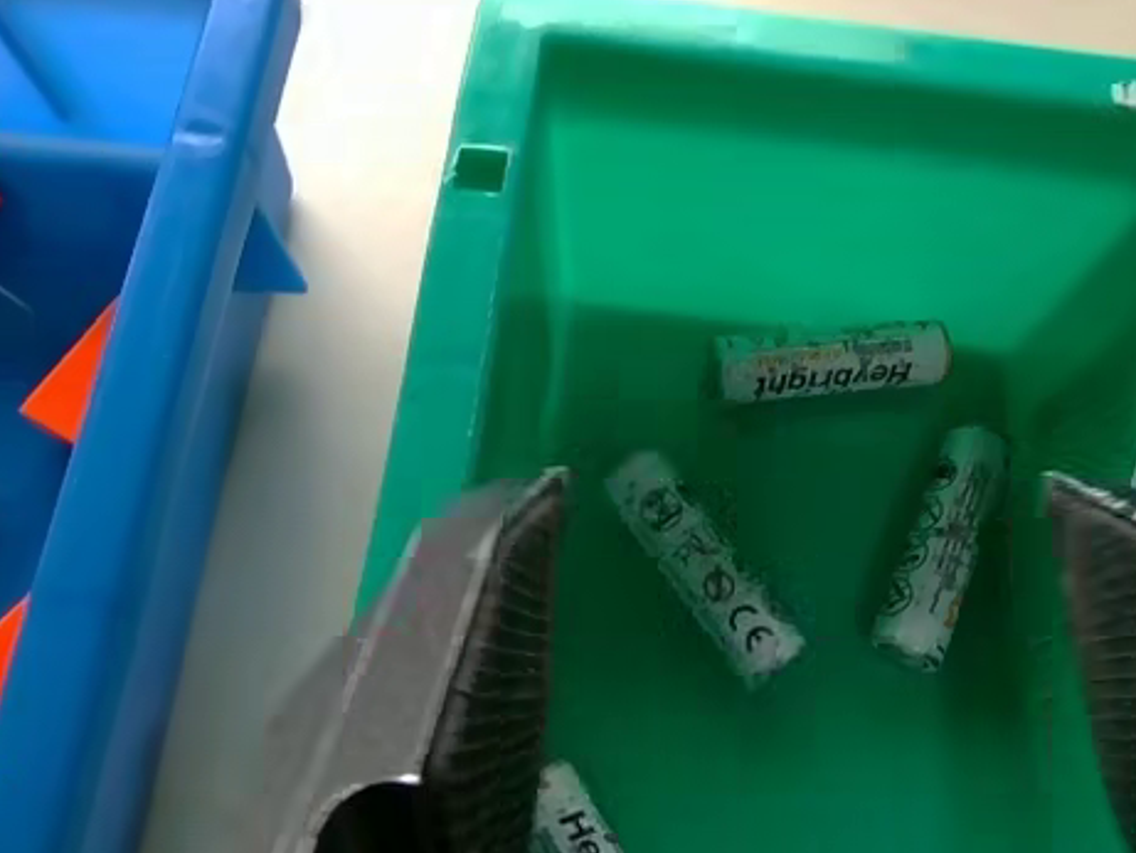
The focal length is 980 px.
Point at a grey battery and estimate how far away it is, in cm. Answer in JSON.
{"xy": [792, 363], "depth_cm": 21.2}
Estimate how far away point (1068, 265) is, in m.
0.19
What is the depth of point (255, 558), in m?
0.20
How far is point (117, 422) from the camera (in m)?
0.13
